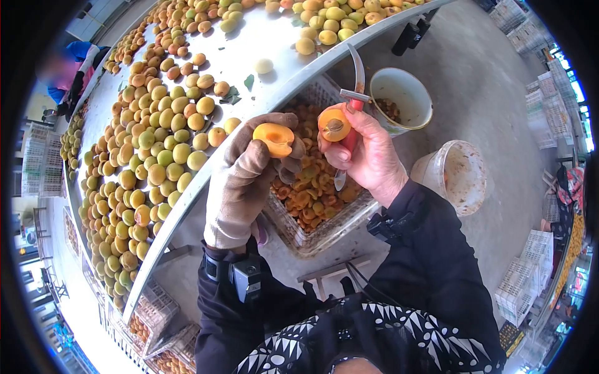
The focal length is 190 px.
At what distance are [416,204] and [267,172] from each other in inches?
7.91

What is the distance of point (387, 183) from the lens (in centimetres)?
23.5

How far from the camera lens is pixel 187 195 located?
283 millimetres

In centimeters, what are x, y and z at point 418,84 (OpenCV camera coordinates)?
(36.5, -37.6, 46.9)

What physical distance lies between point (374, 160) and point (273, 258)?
0.60 m

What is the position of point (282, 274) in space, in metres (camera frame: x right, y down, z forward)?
(-0.097, 0.300, 0.717)

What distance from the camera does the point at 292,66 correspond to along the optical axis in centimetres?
33.1

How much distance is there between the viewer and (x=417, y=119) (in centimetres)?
55.2

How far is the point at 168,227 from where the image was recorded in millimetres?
286

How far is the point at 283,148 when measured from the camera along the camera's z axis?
0.18 meters

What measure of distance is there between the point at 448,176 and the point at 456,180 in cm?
4.1

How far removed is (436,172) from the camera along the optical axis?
1.627 feet

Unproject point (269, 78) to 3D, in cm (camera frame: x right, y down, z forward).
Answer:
(-7.6, -24.8, 33.3)

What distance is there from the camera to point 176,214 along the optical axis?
285 mm

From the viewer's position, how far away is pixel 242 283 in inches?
8.19

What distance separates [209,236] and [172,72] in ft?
1.41

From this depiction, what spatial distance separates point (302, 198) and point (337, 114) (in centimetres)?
45.1

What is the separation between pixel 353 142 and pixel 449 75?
1102 mm
